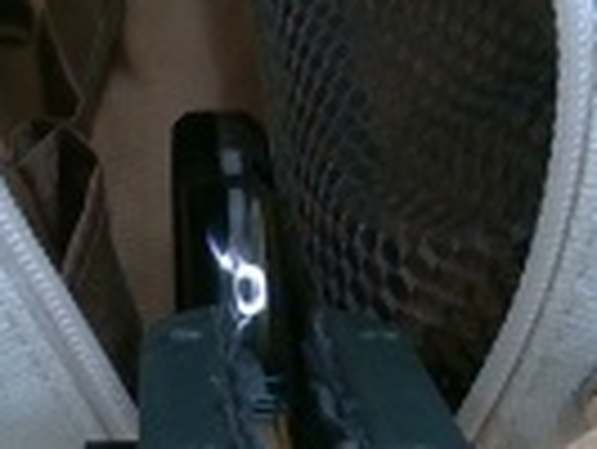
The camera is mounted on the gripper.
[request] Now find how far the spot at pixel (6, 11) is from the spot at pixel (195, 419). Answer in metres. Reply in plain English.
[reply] roughly 0.066 meters
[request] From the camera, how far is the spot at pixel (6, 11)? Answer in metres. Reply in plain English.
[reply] 0.123 meters, roughly.
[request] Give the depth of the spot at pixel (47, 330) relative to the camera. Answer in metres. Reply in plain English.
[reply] About 0.090 meters from the camera.
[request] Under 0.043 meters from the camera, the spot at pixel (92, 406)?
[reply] No
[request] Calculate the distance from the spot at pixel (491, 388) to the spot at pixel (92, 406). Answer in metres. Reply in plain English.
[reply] That's roughly 0.035 meters.
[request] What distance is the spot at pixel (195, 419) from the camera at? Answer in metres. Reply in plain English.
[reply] Somewhere near 0.081 meters.
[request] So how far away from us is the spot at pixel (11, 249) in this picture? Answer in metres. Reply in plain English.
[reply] It's 0.092 meters away.
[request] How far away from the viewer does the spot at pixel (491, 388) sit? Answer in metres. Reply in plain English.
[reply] 0.086 meters.
